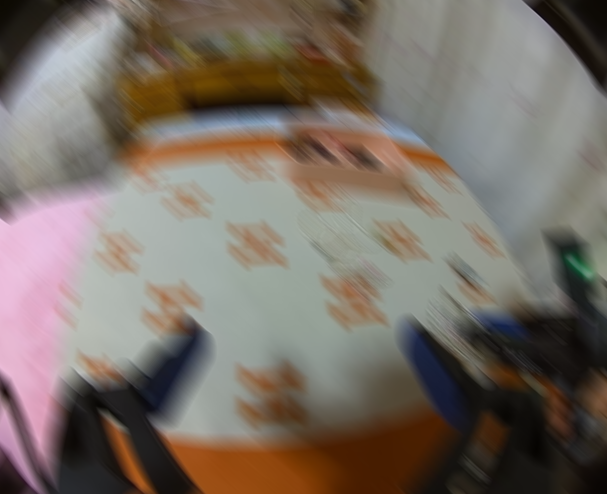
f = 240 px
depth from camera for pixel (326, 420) 148mm.
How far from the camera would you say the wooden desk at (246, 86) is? 827mm.
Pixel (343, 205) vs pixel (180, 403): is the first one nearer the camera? Nope.
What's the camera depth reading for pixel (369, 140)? 377mm.
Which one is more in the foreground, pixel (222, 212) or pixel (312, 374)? Pixel (312, 374).
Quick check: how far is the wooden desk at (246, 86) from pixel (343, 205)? 885mm.
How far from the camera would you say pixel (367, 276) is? 234mm.
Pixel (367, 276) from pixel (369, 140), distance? 267mm.
